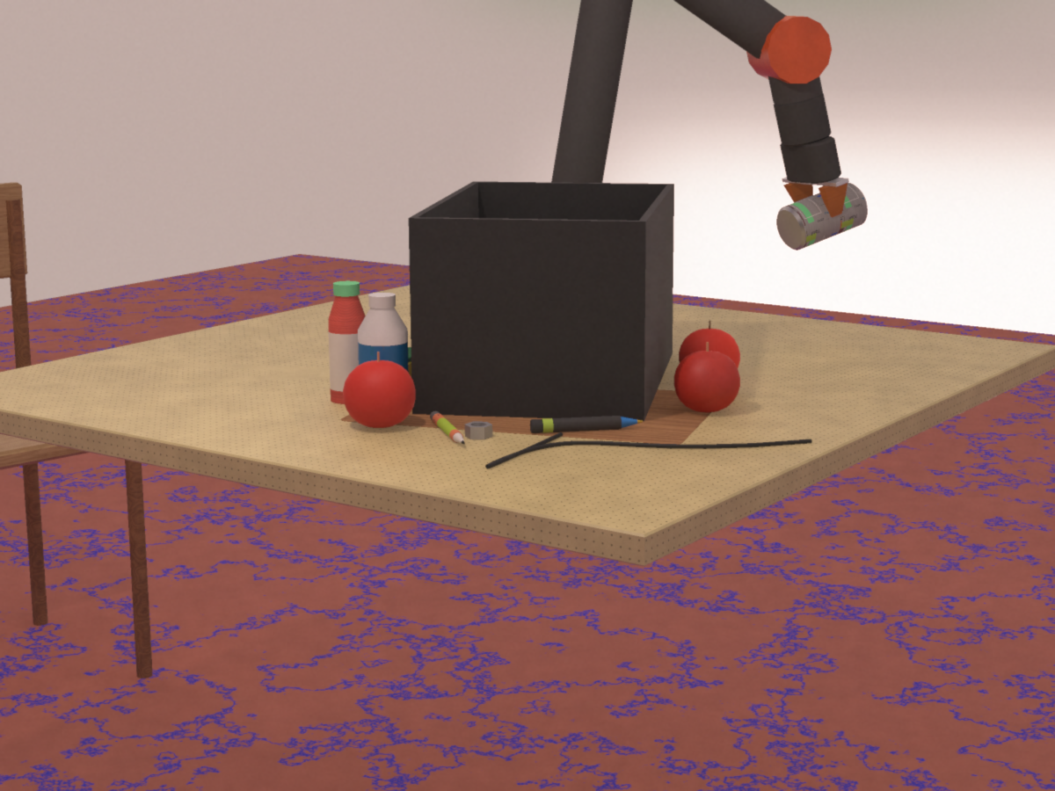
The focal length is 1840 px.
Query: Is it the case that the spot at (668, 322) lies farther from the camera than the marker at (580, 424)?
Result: yes
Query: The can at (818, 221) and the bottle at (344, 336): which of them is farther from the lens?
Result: the can
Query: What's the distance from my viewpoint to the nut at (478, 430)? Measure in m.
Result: 1.94 meters
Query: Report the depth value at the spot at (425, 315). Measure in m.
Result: 2.03 meters
